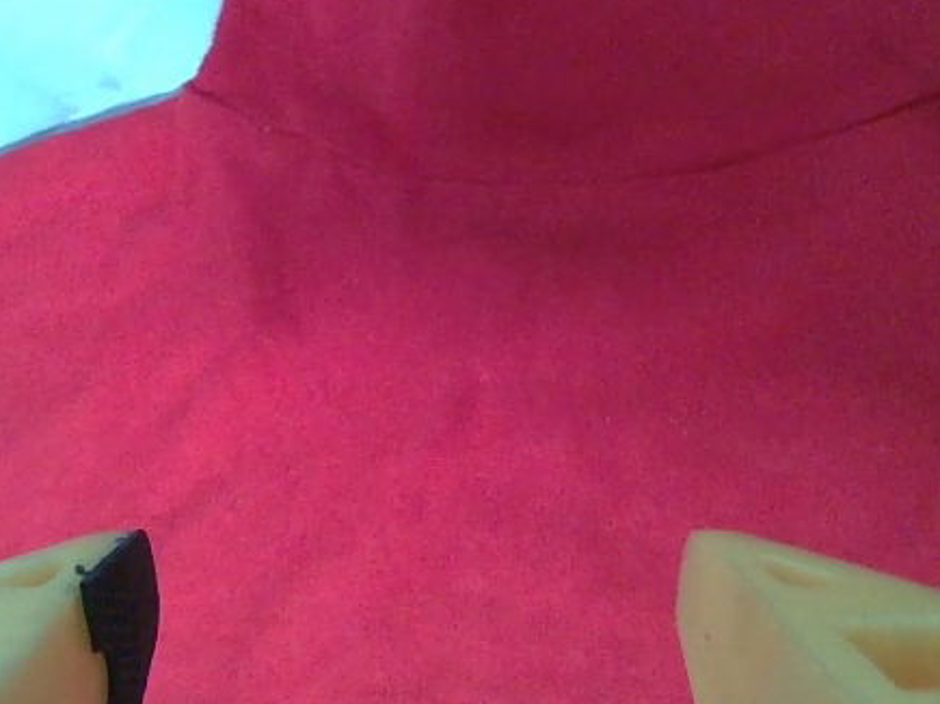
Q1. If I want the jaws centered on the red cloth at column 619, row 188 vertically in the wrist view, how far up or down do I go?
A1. up: 2.5cm

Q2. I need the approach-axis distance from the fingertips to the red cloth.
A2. 5.1cm

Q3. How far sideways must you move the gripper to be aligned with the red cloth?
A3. right: 3.1cm

